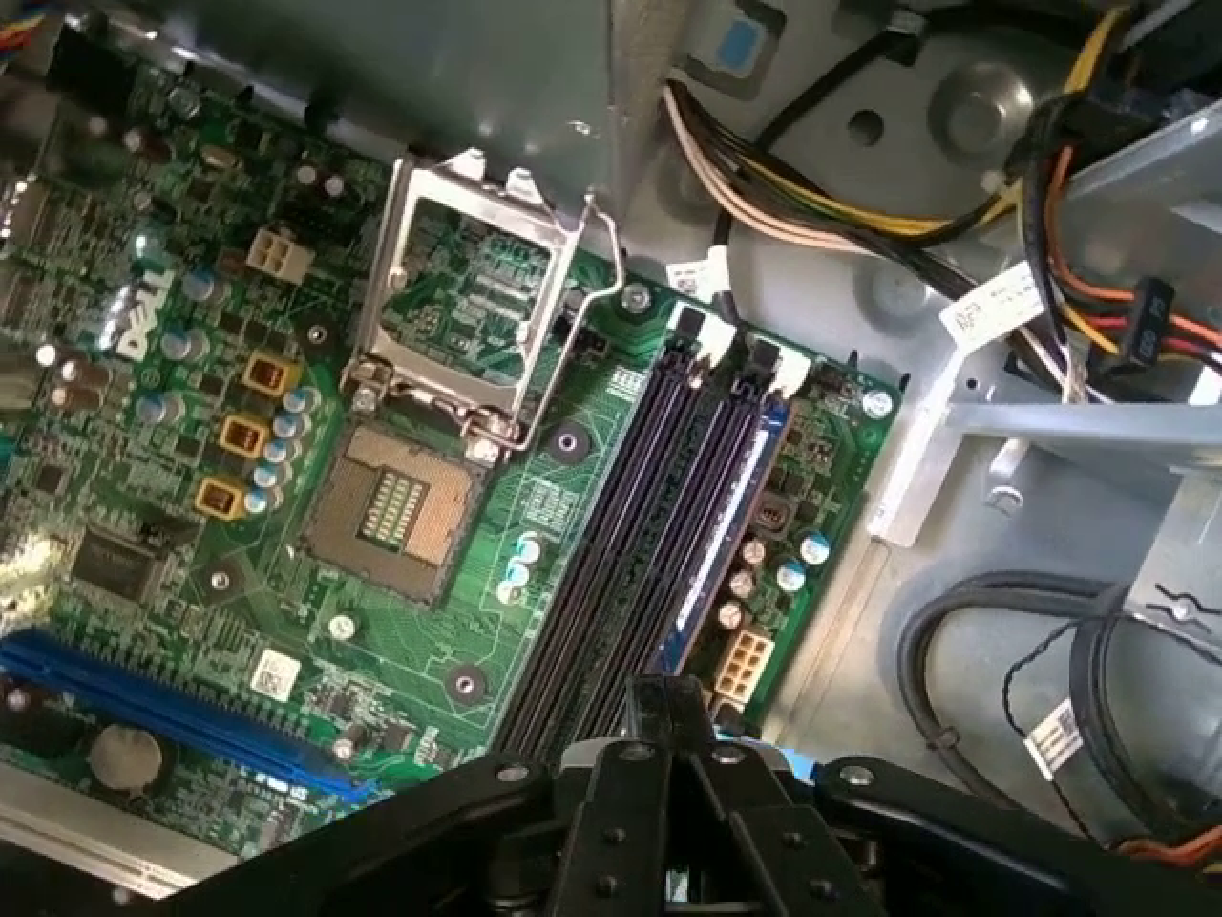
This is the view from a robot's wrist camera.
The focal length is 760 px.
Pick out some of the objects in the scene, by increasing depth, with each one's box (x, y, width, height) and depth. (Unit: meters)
1. black cable: [1022, 94, 55, 254]; 0.153 m
2. black cable: [1086, 4, 52, 88]; 0.169 m
3. black cable: [1069, 619, 128, 223]; 0.194 m
4. multicolored wire bundle: [663, 8, 559, 380]; 0.198 m
5. black cable: [1002, 585, 125, 261]; 0.199 m
6. black cable: [895, 571, 327, 260]; 0.209 m
7. green computer motherboard: [0, 32, 899, 824]; 0.214 m

